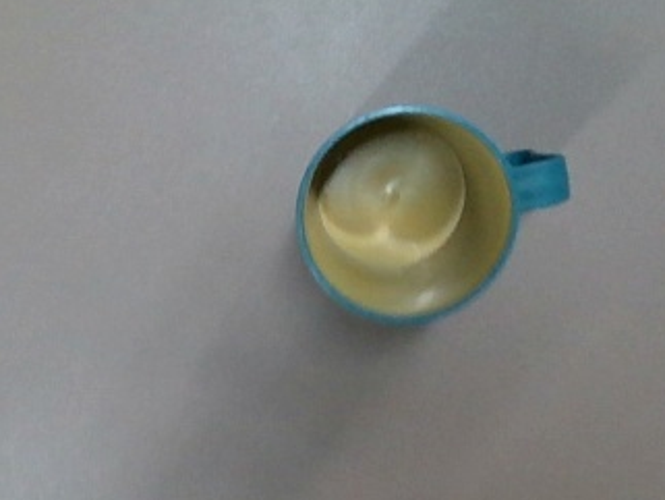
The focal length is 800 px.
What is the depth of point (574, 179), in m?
0.39
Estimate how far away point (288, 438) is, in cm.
43.8
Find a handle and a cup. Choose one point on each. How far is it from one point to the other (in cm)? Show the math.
Handle: pixel (537, 177), depth ≈ 31.3 cm
Cup: pixel (413, 202), depth ≈ 39.8 cm
Offset across the image ≈ 3.7 cm
Depth offset = 39.8 - 31.3 = 8.5 cm
Straight-line distance = √(offset across the image² + depth offset²) = √(3.7² + 8.5²) = 9.3 cm
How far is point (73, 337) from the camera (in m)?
0.43
